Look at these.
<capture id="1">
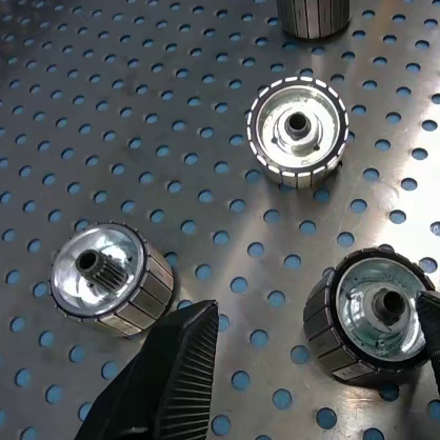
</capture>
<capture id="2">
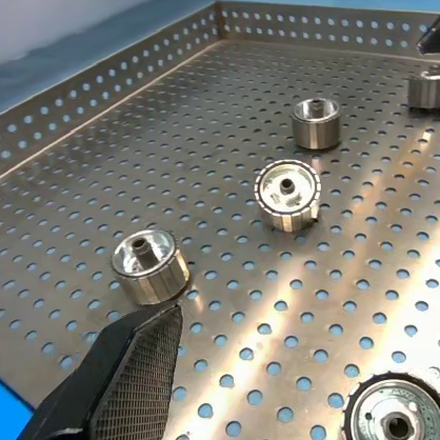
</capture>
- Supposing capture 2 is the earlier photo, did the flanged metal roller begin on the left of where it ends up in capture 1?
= no
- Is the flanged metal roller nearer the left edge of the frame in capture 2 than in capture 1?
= no
